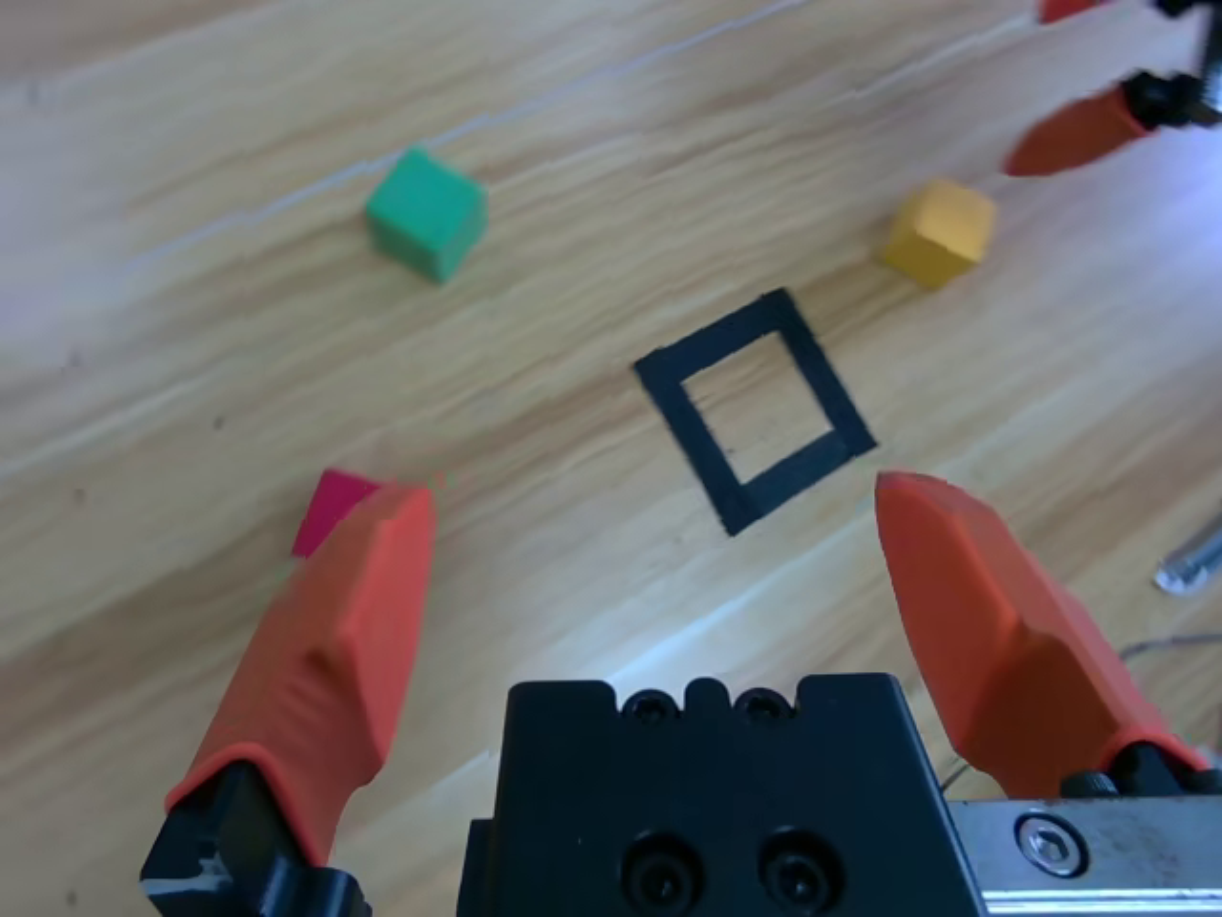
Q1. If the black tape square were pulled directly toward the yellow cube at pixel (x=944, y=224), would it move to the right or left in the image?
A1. right

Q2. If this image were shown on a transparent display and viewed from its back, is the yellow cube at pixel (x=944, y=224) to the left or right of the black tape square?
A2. left

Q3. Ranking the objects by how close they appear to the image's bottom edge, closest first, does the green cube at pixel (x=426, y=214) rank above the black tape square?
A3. no

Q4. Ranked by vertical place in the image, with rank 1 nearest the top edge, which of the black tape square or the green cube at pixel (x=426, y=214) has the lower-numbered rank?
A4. the green cube

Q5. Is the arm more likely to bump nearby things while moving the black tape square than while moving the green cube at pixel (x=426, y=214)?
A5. yes

